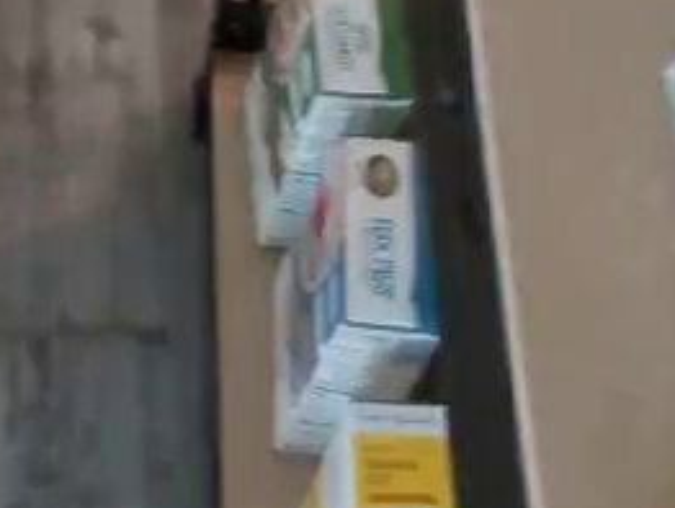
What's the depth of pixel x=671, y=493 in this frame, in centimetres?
36.3 cm
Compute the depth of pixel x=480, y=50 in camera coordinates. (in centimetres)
41.7 cm
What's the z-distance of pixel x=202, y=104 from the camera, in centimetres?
123.8 cm
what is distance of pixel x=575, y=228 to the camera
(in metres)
0.393 m
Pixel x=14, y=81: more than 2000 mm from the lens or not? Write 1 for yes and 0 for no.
0
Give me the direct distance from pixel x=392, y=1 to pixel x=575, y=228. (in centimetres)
60.2 cm
